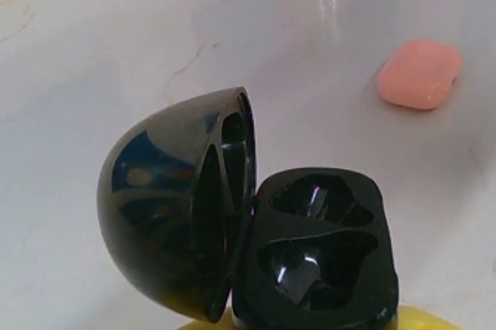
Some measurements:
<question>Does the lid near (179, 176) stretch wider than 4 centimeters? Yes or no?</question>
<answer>no</answer>
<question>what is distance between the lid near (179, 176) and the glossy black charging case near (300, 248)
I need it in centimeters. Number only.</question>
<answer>2.2</answer>
